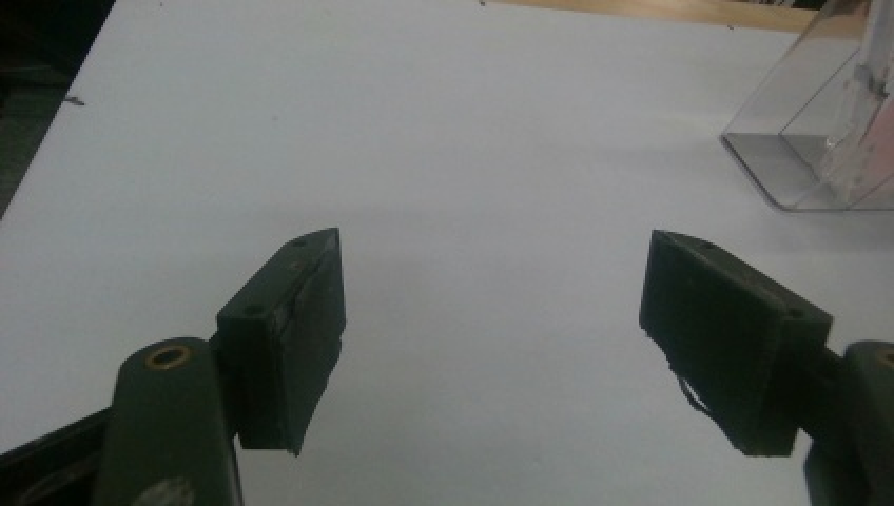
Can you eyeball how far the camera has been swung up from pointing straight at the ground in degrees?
38
